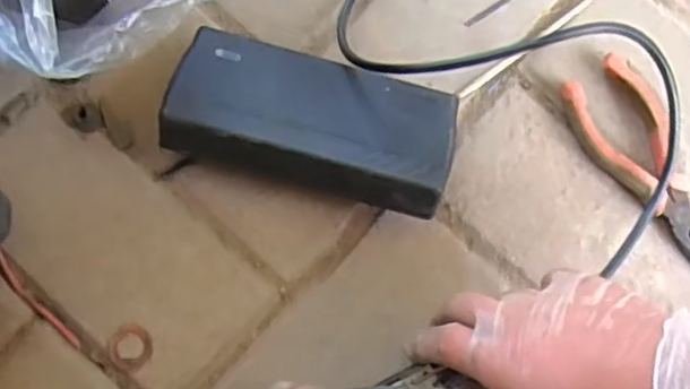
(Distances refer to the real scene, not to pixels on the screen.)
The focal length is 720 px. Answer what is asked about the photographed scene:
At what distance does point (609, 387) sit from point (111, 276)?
0.276 m

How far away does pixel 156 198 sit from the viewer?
0.432 meters

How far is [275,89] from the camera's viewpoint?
1.326ft

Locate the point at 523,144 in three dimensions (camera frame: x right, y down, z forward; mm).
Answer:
(110, -31, 443)

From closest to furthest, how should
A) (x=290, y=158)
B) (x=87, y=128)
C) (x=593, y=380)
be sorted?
(x=593, y=380), (x=290, y=158), (x=87, y=128)

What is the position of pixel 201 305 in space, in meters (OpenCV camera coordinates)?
(-0.084, 0.065, 0.418)

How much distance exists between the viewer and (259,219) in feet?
1.422

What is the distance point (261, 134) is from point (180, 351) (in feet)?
0.444

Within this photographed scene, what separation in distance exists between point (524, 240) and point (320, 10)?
19.3cm

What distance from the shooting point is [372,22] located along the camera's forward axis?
1.481ft

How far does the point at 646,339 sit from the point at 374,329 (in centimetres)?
15.6

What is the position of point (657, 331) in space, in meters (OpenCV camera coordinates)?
(0.139, 0.061, 0.319)

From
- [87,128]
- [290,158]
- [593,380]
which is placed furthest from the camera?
[87,128]

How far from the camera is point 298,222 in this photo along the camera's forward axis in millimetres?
435

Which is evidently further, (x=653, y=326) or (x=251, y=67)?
(x=251, y=67)

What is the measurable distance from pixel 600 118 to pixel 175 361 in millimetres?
294

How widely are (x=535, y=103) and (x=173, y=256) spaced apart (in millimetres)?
240

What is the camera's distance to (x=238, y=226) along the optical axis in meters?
0.431

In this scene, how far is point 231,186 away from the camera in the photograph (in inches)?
17.23

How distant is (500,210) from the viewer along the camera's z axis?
1.434 feet

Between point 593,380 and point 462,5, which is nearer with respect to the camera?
point 593,380

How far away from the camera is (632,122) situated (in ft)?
1.445

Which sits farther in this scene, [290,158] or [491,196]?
[491,196]
